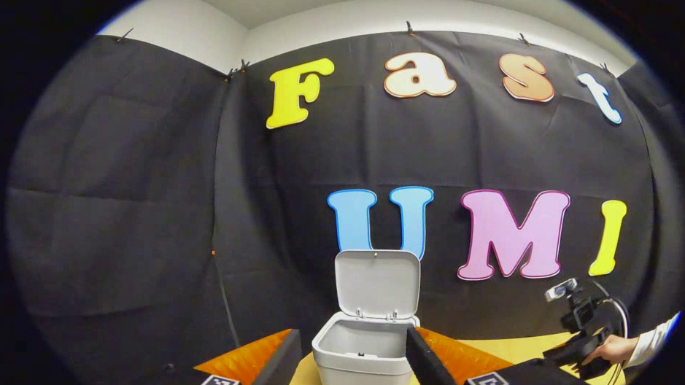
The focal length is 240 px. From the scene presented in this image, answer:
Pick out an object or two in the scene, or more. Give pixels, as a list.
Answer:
- cloth wall (128, 196)

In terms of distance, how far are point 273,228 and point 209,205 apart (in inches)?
10.69

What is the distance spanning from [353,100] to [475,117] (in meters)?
0.41

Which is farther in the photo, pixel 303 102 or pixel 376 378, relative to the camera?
pixel 303 102

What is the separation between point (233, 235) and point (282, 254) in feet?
0.69

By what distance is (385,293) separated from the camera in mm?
492

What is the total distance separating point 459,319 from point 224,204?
0.99 meters

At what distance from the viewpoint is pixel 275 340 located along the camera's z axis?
10.9 cm

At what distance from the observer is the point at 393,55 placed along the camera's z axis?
2.361 ft

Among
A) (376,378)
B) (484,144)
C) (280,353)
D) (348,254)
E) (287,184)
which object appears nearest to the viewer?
(280,353)

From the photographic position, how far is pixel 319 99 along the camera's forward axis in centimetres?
80.4

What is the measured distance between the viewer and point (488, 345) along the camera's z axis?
1.827 ft

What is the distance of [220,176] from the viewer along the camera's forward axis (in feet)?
2.71

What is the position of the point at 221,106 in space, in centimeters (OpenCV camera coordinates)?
(-52.7, -44.6, 87.0)

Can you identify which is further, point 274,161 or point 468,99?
point 274,161

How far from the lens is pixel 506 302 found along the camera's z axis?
1.816ft

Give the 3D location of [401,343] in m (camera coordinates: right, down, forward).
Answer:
(0.152, 0.439, 0.473)

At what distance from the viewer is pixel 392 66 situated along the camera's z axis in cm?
71.6
